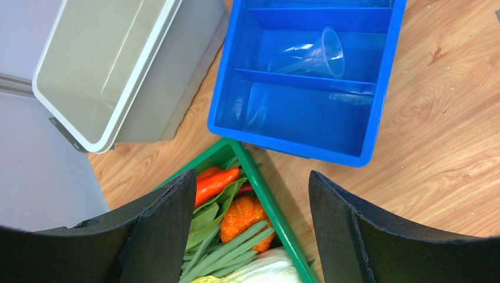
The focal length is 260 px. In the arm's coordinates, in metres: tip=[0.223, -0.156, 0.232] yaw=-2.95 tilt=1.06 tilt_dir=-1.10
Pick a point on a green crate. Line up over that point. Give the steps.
Green crate: at (226, 150)
Where the gripper would land: (323, 172)
Offset right in the image ≈ -0.124 m
Offset up in the image ≈ 0.029 m
Image right, in the arm's axes = (cos(yaw), sin(yaw)) = (cos(-2.95), sin(-2.95)) = (-0.982, -0.190)
Image up, in the arm's axes = (-sin(yaw), cos(yaw)) = (0.190, -0.982)
Move = offset right * image right + offset up * image up = -0.124 * (-0.982, -0.190) + 0.029 * (0.190, -0.982) = (0.127, -0.005) m
Target = tip + move = (0.223, -0.156) + (0.127, -0.005) = (0.350, -0.161) m
Distance to move = sqrt(0.127^2 + (-0.005)^2) = 0.127 m
Lined up to begin with (within 0.02 m)? 0.127 >= 0.02, so no
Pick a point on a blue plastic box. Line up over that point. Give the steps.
Blue plastic box: at (304, 114)
Where the gripper would land: (323, 172)
Offset right in the image ≈ -0.024 m
Offset up in the image ≈ 0.080 m
Image right, in the arm's axes = (cos(yaw), sin(yaw)) = (cos(-2.95), sin(-2.95)) = (-0.982, -0.190)
Image up, in the arm's axes = (-sin(yaw), cos(yaw)) = (0.190, -0.982)
Move = offset right * image right + offset up * image up = -0.024 * (-0.982, -0.190) + 0.080 * (0.190, -0.982) = (0.039, -0.074) m
Target = tip + move = (0.223, -0.156) + (0.039, -0.074) = (0.262, -0.230) m
Distance to move = sqrt(0.039^2 + (-0.074)^2) = 0.084 m
Lined up to begin with (within 0.02 m)? 0.084 >= 0.02, so no
